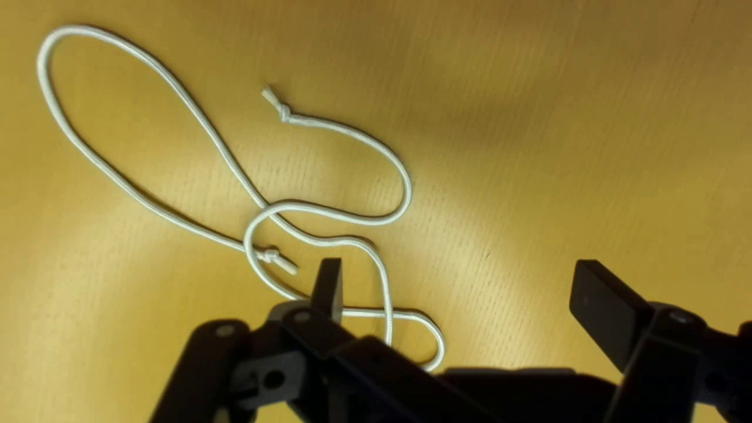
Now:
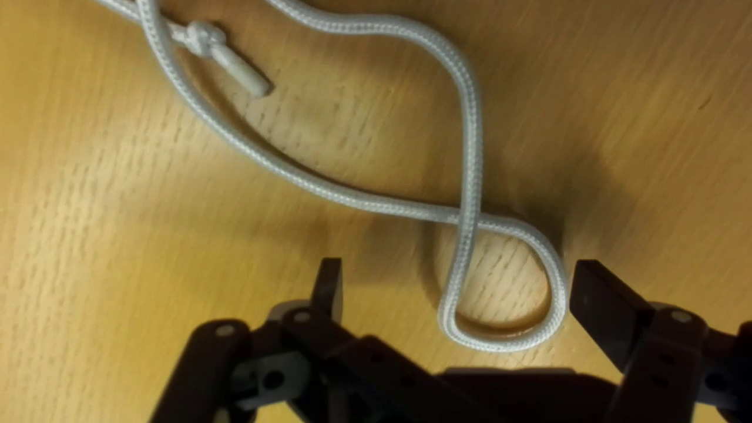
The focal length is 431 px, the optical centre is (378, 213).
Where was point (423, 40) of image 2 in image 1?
[361, 248]
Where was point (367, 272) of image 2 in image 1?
hidden
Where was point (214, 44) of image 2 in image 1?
[274, 257]
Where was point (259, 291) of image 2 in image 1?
hidden
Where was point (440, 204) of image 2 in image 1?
[376, 309]
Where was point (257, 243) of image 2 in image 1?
hidden
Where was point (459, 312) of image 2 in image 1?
hidden
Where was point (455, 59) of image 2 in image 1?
[375, 255]
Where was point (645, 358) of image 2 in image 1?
on the gripper
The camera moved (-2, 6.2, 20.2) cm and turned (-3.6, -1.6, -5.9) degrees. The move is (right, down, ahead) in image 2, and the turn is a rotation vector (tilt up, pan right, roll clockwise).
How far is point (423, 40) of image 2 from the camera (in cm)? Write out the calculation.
Match in image 1: (361, 248)
Lens distortion: small
With the camera's turn undone = (361, 248) rotated by (3.6, 1.6, 5.9) degrees = (371, 220)
Disparity in y = 220 - 40 = 180 px
Pixels from centre = 220 - 213 = 7 px
Depth = (focal length × move down - pixels from centre × move ahead) / disparity = (431 × 6.2 - 7 × 20.2) / 180 = (2672.2 - 141.4) / 180 = 2530.8 / 180 = 14.1 cm
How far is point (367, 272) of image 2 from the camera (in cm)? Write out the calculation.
Match in image 1: hidden, so can't triangulate
Estimated depth ≈ 17.4 cm
